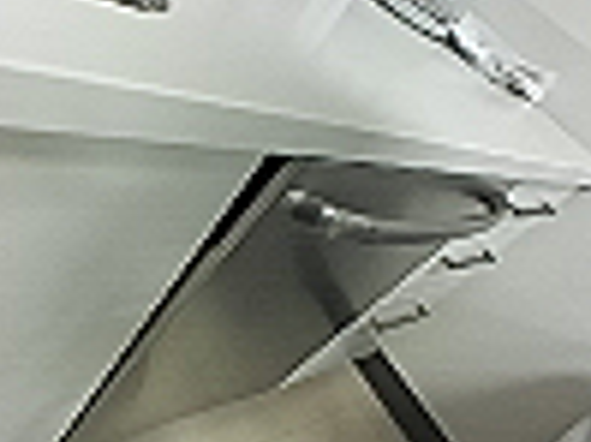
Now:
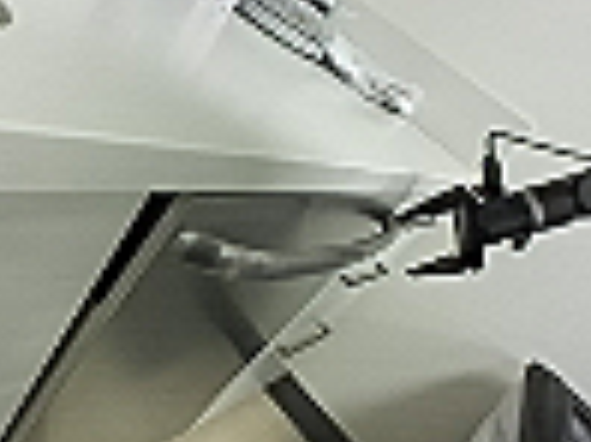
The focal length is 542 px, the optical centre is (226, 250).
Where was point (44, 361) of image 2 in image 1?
[164, 294]
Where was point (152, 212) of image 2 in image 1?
[266, 172]
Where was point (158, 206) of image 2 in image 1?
[272, 167]
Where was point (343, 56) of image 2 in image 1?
[469, 38]
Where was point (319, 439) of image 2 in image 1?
[402, 415]
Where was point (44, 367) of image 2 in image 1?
[163, 299]
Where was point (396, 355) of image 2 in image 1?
[494, 345]
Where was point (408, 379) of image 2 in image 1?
[504, 371]
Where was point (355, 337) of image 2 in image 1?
[452, 322]
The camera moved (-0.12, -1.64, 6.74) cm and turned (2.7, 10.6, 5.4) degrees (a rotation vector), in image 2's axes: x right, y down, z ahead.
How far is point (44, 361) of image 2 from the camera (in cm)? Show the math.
Match in image 1: (164, 294)
Lens distortion: small
With the camera's turn undone = (164, 294) rotated by (-2.7, -10.6, -5.4) degrees = (64, 333)
Disparity in y = 333 - 361 = -28 px
Pixels from centre = 333 - 250 = 83 px
Depth = (focal length · move down - pixels from centre · move ahead) / disparity = (542 · (-1.64) - 83 · 6.74) / (-28) = (-888.88 - 559.42) / (-28) = -1448.3 / (-28) = 51.7 cm
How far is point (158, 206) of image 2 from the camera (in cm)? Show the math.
Match in image 1: (272, 167)
Lens distortion: small
With the camera's turn undone = (272, 167) rotated by (-2.7, -10.6, -5.4) degrees = (165, 194)
Disparity in y = 194 - 206 = -12 px
Pixels from centre = 194 - 250 = -56 px
Depth = (focal length · move down - pixels from centre · move ahead) / disparity = (542 · (-1.64) - (-56) · 6.74) / (-12) = (-888.88 - (-377.44)) / (-12) = -511.44 / (-12) = 42.6 cm
